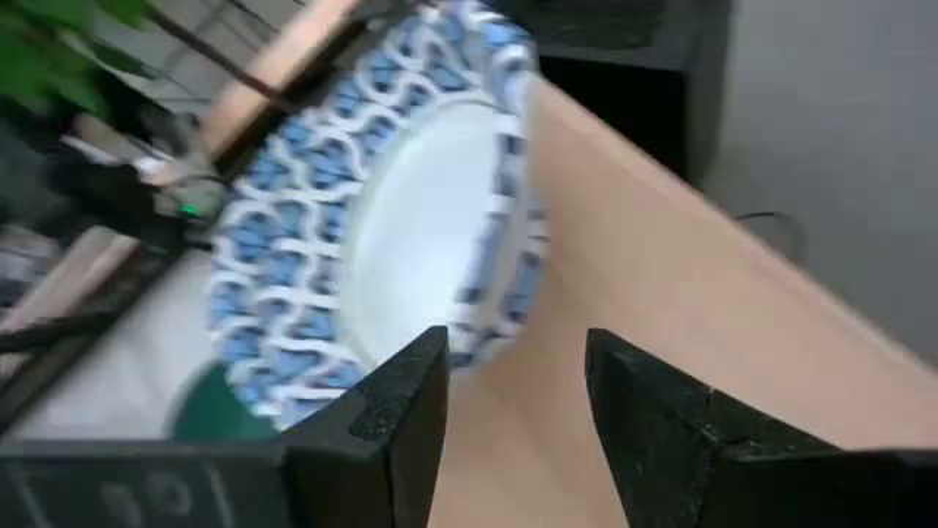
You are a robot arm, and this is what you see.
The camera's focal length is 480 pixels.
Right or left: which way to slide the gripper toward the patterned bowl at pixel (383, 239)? Left
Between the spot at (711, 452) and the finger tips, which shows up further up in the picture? The finger tips
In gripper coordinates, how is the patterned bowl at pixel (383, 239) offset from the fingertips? 2.3 in to the left, then 0.9 in down, then 6.0 in forward
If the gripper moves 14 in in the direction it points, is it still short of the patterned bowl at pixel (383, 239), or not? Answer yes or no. No
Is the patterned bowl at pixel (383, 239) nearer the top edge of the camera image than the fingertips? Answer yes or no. Yes
